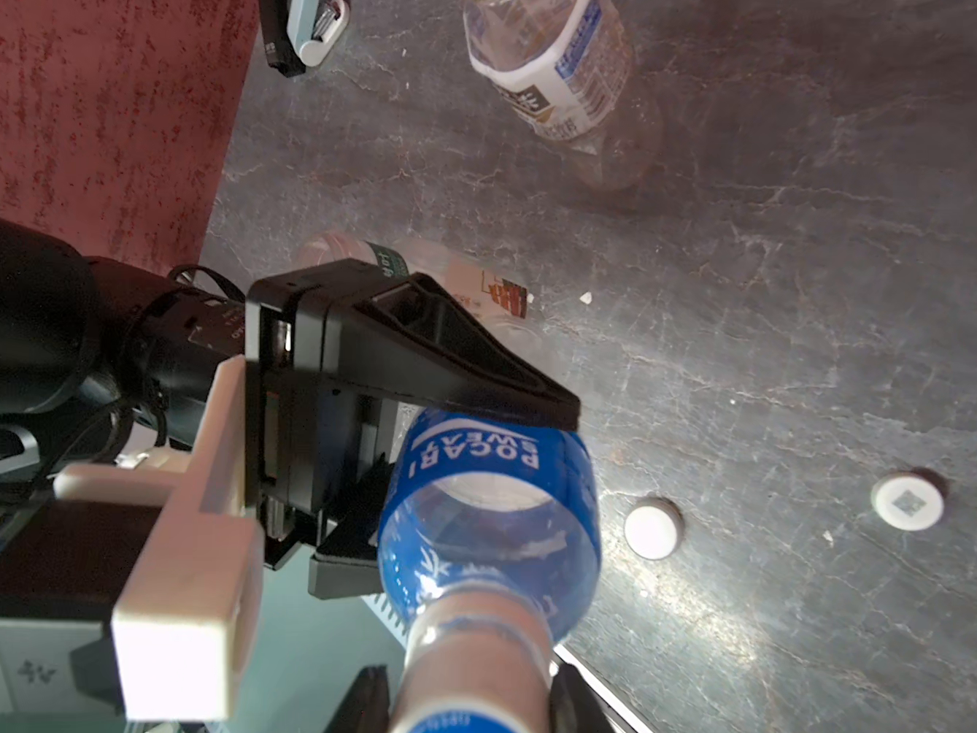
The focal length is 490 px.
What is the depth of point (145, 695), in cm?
9.5
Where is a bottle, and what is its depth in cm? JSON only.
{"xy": [548, 39], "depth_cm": 21.3}
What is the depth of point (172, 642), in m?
0.090
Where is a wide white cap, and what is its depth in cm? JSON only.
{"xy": [470, 721], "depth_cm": 7.7}
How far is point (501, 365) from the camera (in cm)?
16.8
